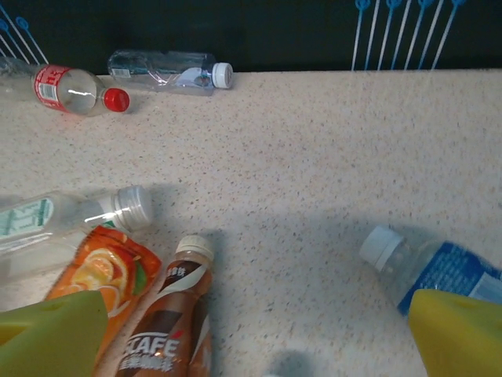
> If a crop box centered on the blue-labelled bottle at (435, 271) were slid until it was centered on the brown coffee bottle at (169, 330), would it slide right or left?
left
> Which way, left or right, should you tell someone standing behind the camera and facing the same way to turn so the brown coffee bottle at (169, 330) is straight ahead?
left
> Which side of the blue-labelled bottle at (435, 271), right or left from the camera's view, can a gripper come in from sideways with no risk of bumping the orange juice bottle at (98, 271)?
right
